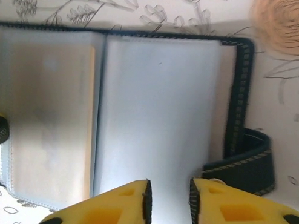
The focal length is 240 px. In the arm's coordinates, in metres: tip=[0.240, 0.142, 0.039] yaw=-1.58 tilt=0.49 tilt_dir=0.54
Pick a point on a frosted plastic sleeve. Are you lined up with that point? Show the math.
Frosted plastic sleeve: at (160, 112)
Where the gripper would land: (177, 179)
Offset right in the image ≈ -0.008 m
Offset up in the image ≈ 0.030 m
Image right, in the arm's axes = (cos(yaw), sin(yaw)) = (cos(-1.58), sin(-1.58)) = (-0.009, -1.000)
Image up, in the arm's axes = (-sin(yaw), cos(yaw)) = (1.000, -0.009)
Move = offset right × image right + offset up × image up = -0.008 × (-0.009, -1.000) + 0.030 × (1.000, -0.009) = (0.030, 0.008) m
New position = tip + move = (0.240, 0.142) + (0.030, 0.008) = (0.270, 0.150) m
Length of the move = √(0.030² + 0.008²) = 0.031 m
Lined up (within 0.02 m)? 0.031 ≥ 0.02, so no
